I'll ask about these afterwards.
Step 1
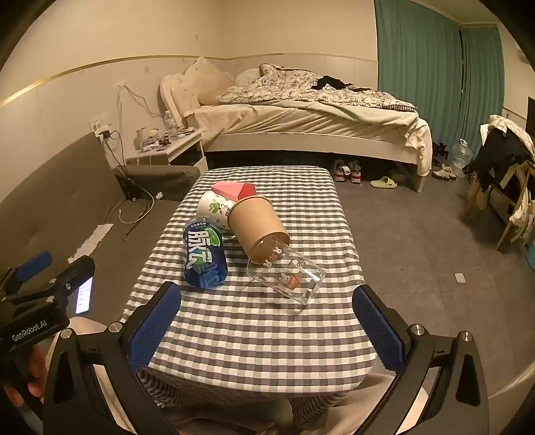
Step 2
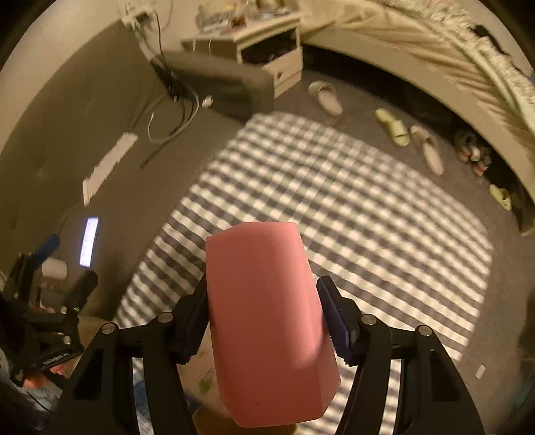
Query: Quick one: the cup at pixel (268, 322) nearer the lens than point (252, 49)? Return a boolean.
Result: True
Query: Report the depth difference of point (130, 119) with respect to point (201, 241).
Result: 0.389 m
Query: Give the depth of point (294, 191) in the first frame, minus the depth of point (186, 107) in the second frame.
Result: -0.083 m
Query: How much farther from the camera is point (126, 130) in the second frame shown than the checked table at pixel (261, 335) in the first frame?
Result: 0.363 m
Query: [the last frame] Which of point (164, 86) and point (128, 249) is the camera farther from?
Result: Point (164, 86)
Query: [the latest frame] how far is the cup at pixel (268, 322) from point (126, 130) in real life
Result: 0.875 m
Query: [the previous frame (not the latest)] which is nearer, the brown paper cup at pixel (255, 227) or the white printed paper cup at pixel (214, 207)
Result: The brown paper cup
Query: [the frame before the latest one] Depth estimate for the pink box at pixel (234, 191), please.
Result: 0.421 m
